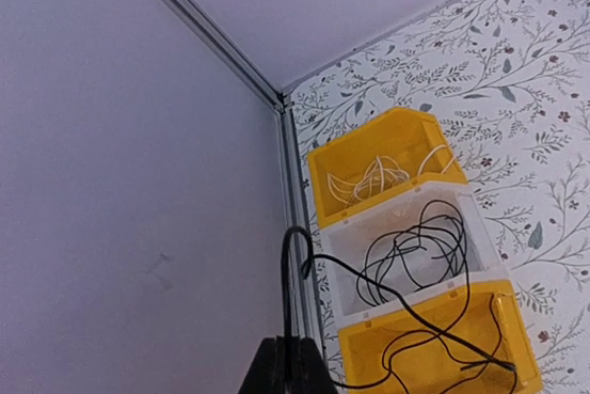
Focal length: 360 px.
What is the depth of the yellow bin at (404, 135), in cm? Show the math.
Real size ≈ 17.9 cm
Opposite edges: (313, 182), (446, 140)
Size in pixels = √((446 − 313)² + (182 − 140)²) = 139 px
Distance = focal length × real size ÷ size in pixels = 360 × 17.9 ÷ 139 = 46.4 cm
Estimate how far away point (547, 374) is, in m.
0.258
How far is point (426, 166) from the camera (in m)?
0.430
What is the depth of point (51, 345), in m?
0.209
